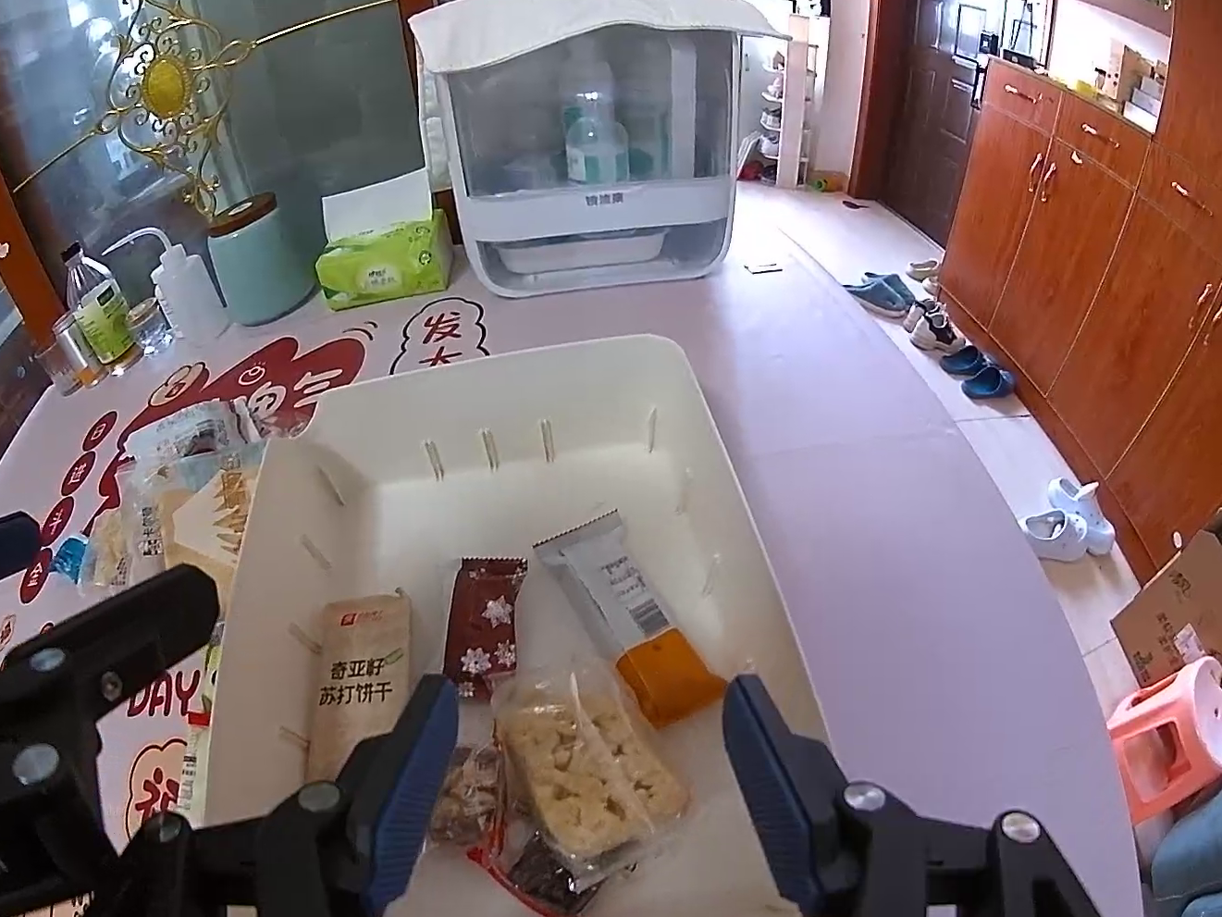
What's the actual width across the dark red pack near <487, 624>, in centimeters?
3.5 cm
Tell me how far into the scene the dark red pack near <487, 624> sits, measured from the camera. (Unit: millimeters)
288 mm
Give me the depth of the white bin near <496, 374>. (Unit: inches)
12.4 in
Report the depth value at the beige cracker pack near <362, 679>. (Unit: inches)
10.7 in
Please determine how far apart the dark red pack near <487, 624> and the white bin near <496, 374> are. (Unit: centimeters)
14.1 cm
